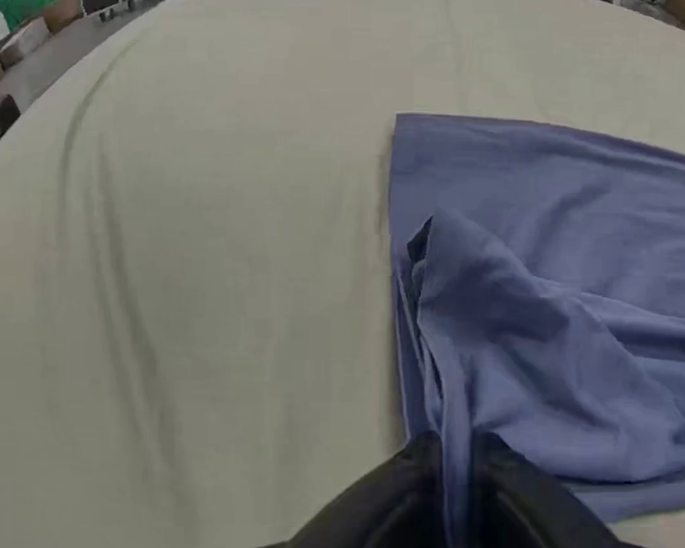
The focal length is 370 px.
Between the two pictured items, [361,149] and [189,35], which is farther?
[189,35]

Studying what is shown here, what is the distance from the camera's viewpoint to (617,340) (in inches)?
6.12

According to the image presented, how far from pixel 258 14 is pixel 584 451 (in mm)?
817

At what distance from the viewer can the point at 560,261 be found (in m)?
0.212

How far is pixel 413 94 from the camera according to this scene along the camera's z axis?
36.4cm

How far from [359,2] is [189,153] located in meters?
0.505

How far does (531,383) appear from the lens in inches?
6.40

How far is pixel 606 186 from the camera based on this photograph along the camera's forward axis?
0.734 feet

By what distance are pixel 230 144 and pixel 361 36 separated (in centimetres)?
29.0

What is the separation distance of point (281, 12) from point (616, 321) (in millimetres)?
743

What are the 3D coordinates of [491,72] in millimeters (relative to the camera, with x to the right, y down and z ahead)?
(168, -253, 389)

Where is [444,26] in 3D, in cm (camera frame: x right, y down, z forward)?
(13.5, -39.8, 49.6)

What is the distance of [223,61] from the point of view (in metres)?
0.482

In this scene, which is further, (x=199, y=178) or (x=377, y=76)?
(x=377, y=76)

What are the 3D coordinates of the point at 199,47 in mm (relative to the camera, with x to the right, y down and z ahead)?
(-267, -369, 541)

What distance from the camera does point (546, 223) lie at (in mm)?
211

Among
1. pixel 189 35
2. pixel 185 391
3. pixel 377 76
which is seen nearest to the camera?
pixel 185 391

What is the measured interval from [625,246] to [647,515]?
0.560 feet

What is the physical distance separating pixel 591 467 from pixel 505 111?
338 mm

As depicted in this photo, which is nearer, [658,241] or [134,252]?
[658,241]

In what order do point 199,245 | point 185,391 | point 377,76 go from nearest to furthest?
point 185,391
point 199,245
point 377,76

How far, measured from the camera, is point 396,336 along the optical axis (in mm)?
213

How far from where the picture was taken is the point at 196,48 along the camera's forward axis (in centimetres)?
54.1
